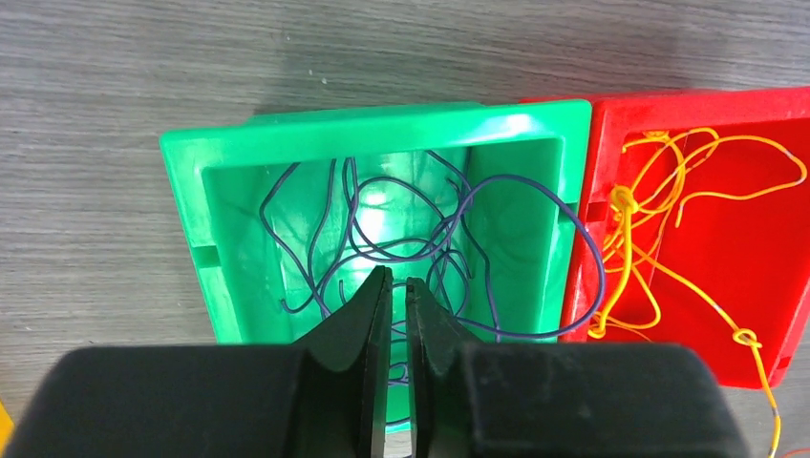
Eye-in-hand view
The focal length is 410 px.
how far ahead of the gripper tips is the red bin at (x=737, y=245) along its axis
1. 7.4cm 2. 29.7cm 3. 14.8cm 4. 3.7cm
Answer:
4
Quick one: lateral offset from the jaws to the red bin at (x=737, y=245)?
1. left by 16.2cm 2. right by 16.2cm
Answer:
2
